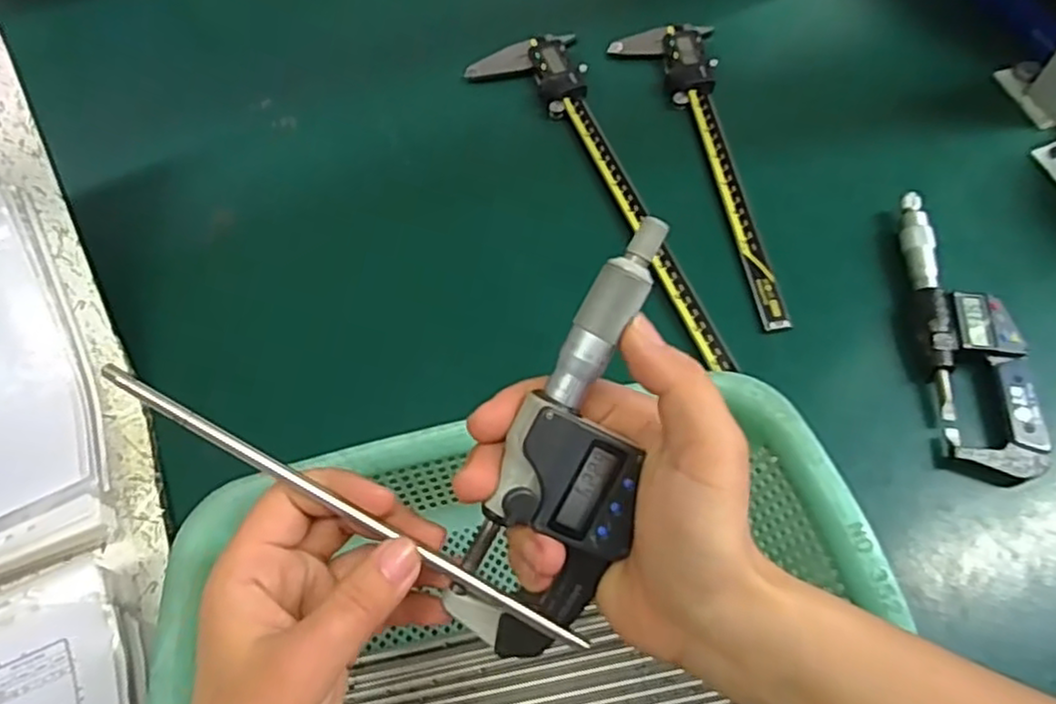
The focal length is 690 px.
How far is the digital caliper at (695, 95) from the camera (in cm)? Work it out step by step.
Edge pixels: (627, 36), (792, 327)
Actual size ≈ 23.1 cm
Apparent size = √((792 − 627)² + (327 − 36)²) = 335 px
Depth = focal length × actual size / apparent size = 690 × 23.1 / 335 = 47.6 cm
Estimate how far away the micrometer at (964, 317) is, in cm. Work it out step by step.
Edge pixels: (918, 193), (986, 467)
Actual size ≈ 16.3 cm
Apparent size = √((986 − 918)² + (467 − 193)²) = 282 px
Depth = focal length × actual size / apparent size = 690 × 16.3 / 282 = 39.9 cm
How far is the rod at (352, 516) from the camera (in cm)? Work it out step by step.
Edge pixels: (103, 368), (581, 649)
Actual size ≈ 19.7 cm
Apparent size = √((581 − 103)² + (649 − 368)²) = 554 px
Depth = focal length × actual size / apparent size = 690 × 19.7 / 554 = 24.5 cm
